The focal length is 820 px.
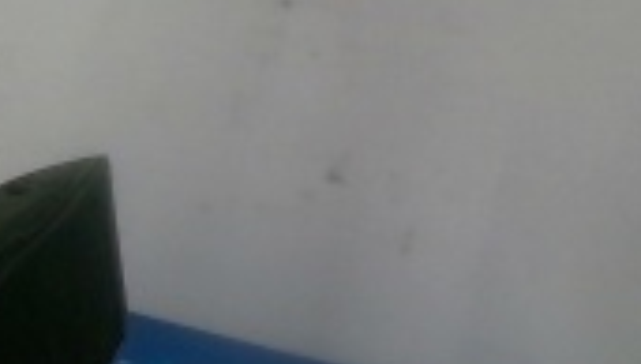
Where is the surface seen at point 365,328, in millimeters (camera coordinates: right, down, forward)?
(20, 63, 357)

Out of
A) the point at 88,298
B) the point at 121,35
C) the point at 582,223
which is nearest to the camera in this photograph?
the point at 88,298

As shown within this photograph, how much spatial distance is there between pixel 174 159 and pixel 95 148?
37 mm

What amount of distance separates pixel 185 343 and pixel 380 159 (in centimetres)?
11.3

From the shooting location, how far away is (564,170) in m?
0.335

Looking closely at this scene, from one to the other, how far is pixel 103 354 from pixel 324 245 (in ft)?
0.857

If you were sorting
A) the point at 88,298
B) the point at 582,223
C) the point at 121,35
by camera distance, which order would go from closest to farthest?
the point at 88,298, the point at 582,223, the point at 121,35

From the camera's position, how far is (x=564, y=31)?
32.9 centimetres

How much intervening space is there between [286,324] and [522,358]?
0.103 metres

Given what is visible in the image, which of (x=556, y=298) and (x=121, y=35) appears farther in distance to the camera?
(x=121, y=35)

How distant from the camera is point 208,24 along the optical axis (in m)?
0.356

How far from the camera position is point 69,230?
8.6 centimetres

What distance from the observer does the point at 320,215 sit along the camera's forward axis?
0.356 meters

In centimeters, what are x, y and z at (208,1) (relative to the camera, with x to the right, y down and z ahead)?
(-4.8, -7.8, 35.5)

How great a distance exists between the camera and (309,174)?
355mm

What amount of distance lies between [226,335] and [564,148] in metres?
0.168

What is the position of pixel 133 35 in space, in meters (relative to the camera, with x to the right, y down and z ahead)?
(-0.082, -0.065, 0.363)

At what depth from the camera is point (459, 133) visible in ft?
1.120

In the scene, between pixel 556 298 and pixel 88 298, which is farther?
pixel 556 298

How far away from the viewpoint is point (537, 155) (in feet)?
1.104

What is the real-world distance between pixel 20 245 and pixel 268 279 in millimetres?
287

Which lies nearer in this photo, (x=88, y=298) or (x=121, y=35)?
(x=88, y=298)

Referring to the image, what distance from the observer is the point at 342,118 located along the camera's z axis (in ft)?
1.147
